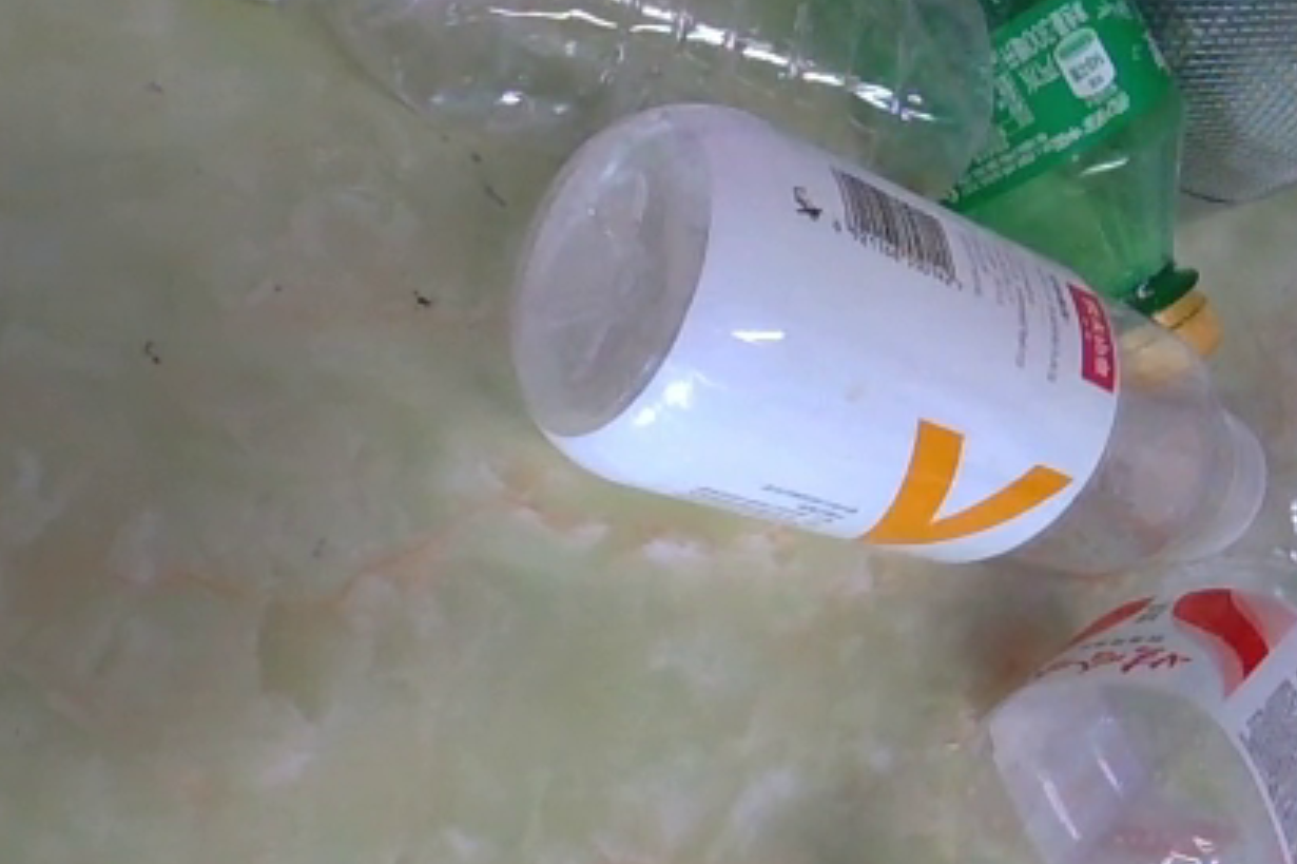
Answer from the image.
For a two-finger grasp, how wide is the white bottle, in cm? Roughly is fine. Return JSON. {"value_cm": 6}
What distance separates the bench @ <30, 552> from the camera, in cm? Roughly is fine. Return JSON. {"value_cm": 19}
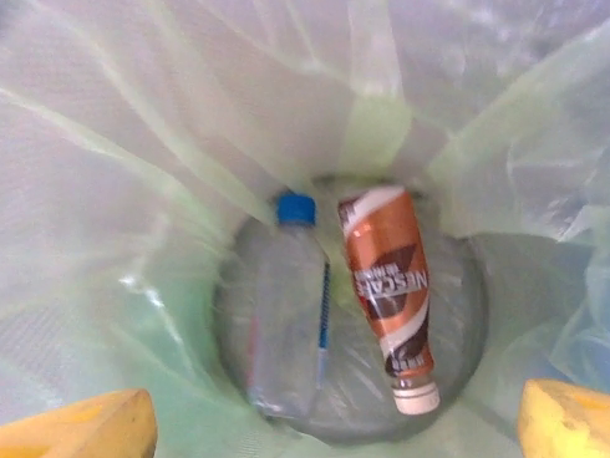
For a two-finger grasp, how wide is the brown coffee bottle, in cm? Roughly is fine. Return JSON. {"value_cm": 5}
What distance separates the blue cap from the camera, in cm? Roughly is fine. Return JSON. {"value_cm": 39}
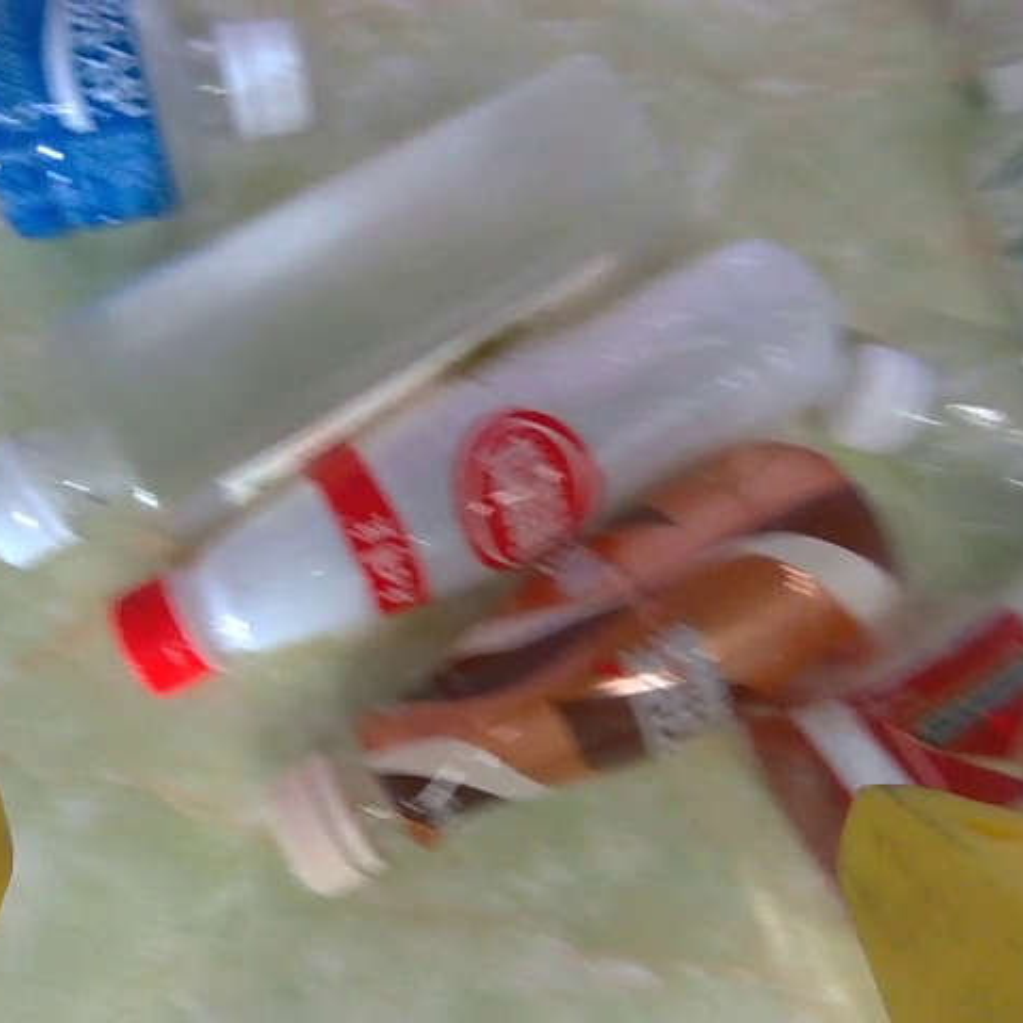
What distance separates the white bottle @ <585, 459> from the camera, in cm? Roughly is fine. Return JSON. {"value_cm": 21}
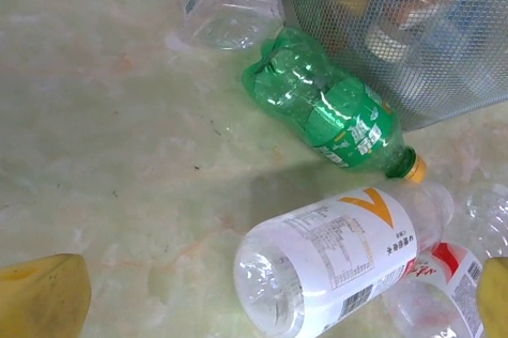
What distance separates the small red-labelled bottle @ <439, 292> from the camera, in cm? Roughly is fine. Return JSON. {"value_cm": 28}
